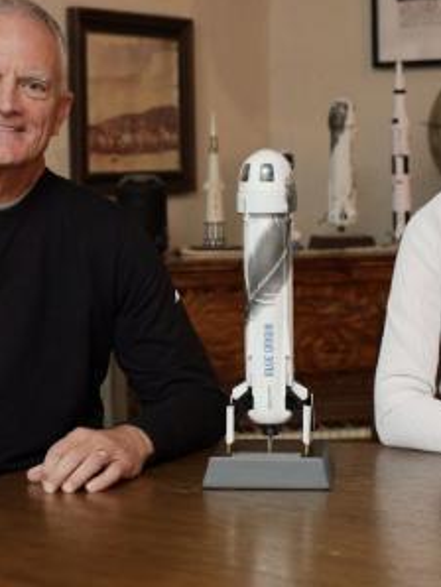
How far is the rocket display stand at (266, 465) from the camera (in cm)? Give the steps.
Opposite edges: (205, 468), (330, 468)
Actual span ≈ 19.0 cm
Span in the image = 330 − 205 = 125 px
Focal length ≈ 1330 px
Distance from the camera = focal length × actual span ÷ span in the image = 1330 × 19.0 ÷ 125 = 202.2 cm
